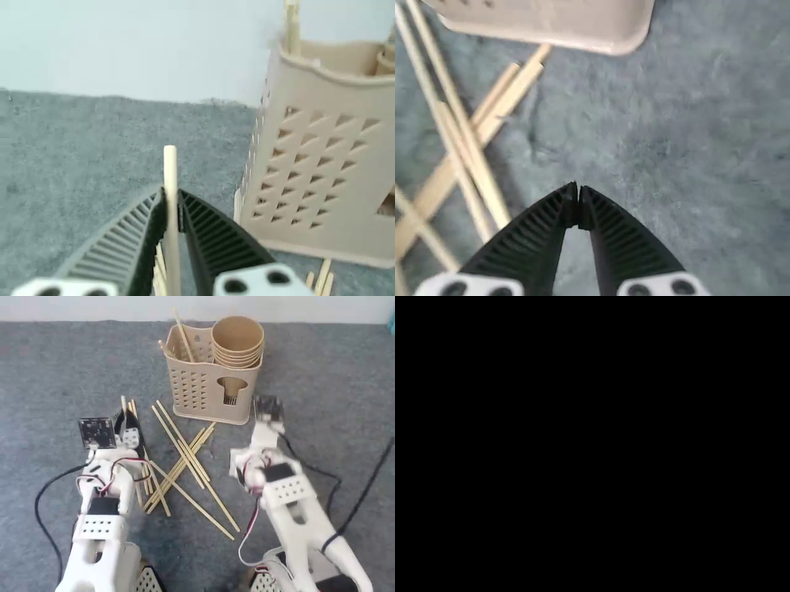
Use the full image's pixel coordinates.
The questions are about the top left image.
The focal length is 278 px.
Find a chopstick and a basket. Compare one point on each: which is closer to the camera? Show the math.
Chopstick: at (171, 204), depth ≈ 13.0 cm
Basket: at (321, 167), depth ≈ 18.7 cm
Compare the depths: 13.0 < 18.7
Closer: chopstick
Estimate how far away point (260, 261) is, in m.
0.082
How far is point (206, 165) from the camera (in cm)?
32.3
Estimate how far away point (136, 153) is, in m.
0.327
